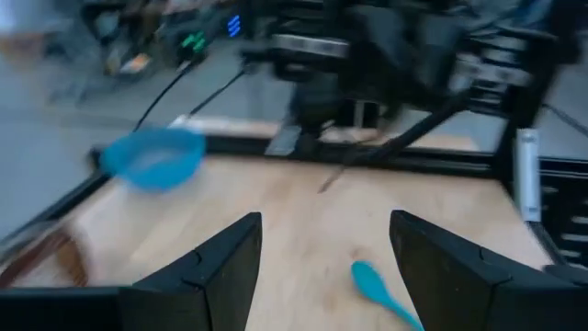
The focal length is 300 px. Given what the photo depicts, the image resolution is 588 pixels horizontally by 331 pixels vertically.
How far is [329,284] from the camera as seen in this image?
0.365 meters

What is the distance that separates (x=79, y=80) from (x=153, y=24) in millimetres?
1150

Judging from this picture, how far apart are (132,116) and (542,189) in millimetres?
3247

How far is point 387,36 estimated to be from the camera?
17.5cm

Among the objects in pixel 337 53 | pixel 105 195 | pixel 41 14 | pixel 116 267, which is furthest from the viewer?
pixel 41 14

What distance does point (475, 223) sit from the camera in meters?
0.453

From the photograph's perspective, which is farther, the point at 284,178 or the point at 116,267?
the point at 284,178

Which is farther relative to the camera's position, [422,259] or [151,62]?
[151,62]

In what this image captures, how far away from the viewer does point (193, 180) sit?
1.828 feet

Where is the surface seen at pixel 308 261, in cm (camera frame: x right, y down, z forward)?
(1.6, 12.3, 39.6)

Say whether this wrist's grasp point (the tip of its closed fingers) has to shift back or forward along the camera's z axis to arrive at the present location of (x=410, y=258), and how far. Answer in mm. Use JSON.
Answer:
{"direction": "back", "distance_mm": 19}

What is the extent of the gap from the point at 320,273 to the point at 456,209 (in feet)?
0.856

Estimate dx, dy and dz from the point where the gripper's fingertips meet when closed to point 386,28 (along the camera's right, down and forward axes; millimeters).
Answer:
(44, -102, 67)

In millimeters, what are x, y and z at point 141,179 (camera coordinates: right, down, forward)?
(-261, 18, 498)

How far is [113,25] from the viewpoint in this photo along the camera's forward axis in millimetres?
3509

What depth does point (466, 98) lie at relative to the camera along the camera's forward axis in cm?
48.2

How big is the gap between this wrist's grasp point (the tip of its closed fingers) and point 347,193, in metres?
0.417

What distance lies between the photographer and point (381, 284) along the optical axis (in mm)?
357

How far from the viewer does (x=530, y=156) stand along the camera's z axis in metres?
0.481

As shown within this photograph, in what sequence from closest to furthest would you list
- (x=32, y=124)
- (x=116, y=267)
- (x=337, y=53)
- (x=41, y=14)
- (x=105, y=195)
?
(x=337, y=53) < (x=116, y=267) < (x=105, y=195) < (x=32, y=124) < (x=41, y=14)

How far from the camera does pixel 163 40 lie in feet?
13.120

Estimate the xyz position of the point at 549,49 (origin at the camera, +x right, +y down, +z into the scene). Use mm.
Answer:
(365, -172, 424)

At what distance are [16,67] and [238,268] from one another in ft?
16.563

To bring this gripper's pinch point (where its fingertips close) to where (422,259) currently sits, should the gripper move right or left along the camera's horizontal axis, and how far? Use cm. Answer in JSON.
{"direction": "right", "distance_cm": 2.5}

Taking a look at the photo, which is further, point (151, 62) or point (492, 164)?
point (151, 62)

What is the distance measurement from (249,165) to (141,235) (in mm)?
235

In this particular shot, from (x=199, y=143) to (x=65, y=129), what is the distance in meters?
2.932
